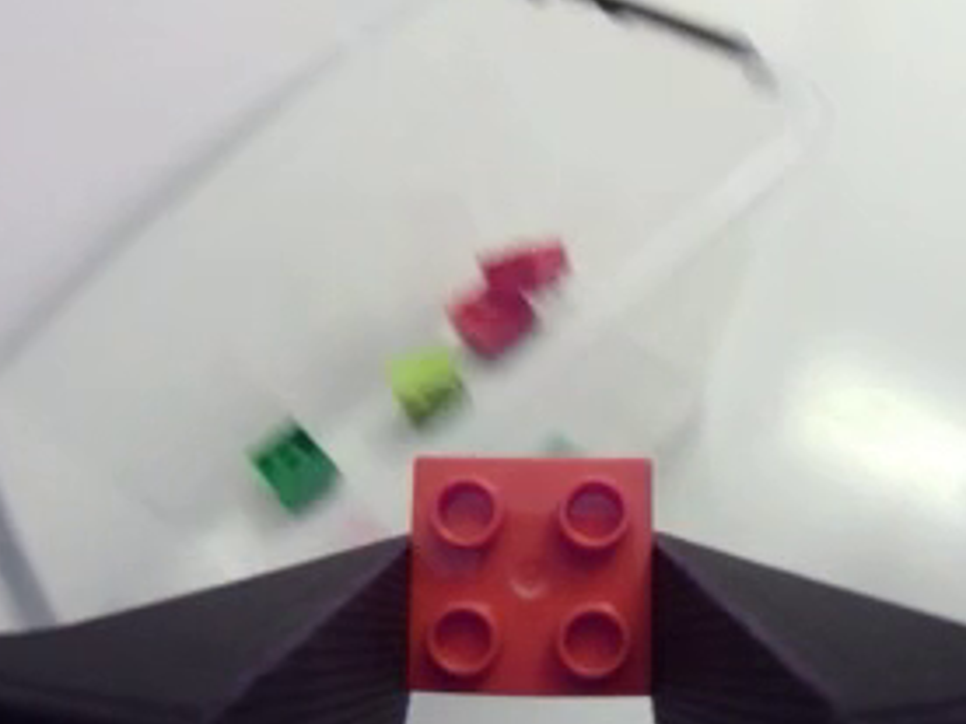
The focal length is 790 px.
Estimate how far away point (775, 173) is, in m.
0.223
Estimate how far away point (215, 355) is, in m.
0.297
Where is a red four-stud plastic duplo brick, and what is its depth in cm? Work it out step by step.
Pixel: (533, 575)
Opposite edges: (528, 459), (528, 694)
Size in the image = 694 - 459 = 235 px
Physical size ≈ 3.1 cm
Distance = focal length · physical size / size in the image = 790 · 3.1 / 235 = 10.4 cm
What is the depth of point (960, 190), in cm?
43.2
